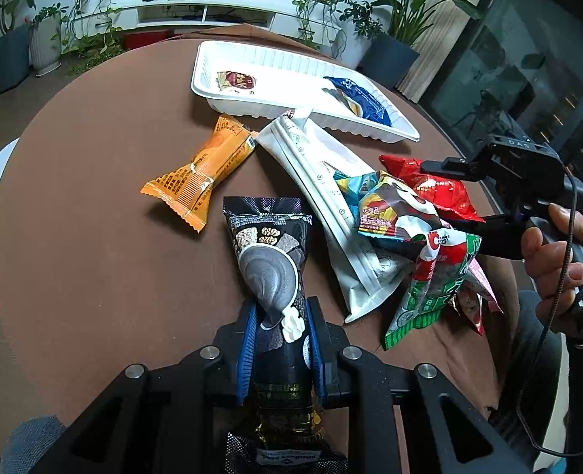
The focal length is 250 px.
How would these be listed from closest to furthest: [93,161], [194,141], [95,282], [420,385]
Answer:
[420,385]
[95,282]
[93,161]
[194,141]

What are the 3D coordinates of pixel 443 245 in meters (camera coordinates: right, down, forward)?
(0.087, 0.004, 0.123)

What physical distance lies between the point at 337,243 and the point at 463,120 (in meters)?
3.169

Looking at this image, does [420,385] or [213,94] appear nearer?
[420,385]

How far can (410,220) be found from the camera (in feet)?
0.414

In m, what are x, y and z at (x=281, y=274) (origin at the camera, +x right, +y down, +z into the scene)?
(-0.004, 0.016, 0.106)

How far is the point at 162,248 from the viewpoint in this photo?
0.132 m

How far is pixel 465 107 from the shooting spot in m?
2.074

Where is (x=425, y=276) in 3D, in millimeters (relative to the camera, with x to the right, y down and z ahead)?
(75, 22, 123)

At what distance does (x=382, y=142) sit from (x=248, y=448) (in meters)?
0.341

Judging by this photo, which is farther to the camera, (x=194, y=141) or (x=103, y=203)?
(x=194, y=141)

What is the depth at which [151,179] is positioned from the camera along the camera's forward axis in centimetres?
15.4

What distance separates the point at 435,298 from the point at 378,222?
76mm

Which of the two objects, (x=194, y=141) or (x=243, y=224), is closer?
(x=243, y=224)

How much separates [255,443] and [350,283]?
0.100 meters

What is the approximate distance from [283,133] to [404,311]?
0.145 meters

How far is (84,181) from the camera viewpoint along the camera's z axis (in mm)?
129

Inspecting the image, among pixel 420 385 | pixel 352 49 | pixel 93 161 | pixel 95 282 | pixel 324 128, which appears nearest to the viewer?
pixel 420 385

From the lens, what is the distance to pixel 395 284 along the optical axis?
14.1 cm

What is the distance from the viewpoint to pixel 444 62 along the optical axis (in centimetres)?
188.4

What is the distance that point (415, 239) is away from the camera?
12.1 cm

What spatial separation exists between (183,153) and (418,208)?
0.569ft

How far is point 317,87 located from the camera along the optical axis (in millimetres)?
344
